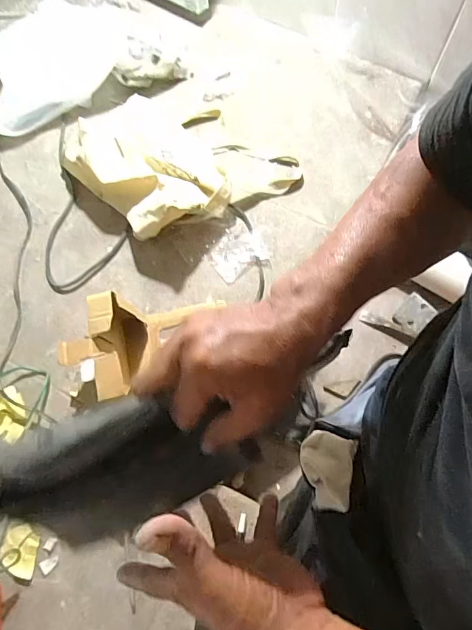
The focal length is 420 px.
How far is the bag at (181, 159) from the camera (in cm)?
82.5
